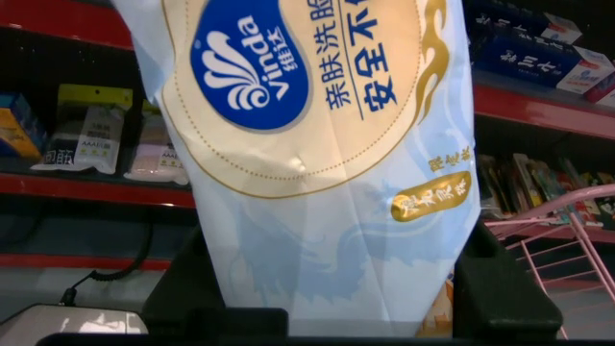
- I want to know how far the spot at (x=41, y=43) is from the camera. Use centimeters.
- 65.7 centimeters
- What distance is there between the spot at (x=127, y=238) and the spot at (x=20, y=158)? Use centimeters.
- 42.4 centimeters
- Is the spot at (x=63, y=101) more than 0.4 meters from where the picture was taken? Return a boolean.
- true
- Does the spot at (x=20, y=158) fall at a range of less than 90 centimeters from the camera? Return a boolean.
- true
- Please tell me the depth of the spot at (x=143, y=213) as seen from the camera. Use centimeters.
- 103.1 centimeters
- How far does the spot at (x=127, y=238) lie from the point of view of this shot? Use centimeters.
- 99.4 centimeters
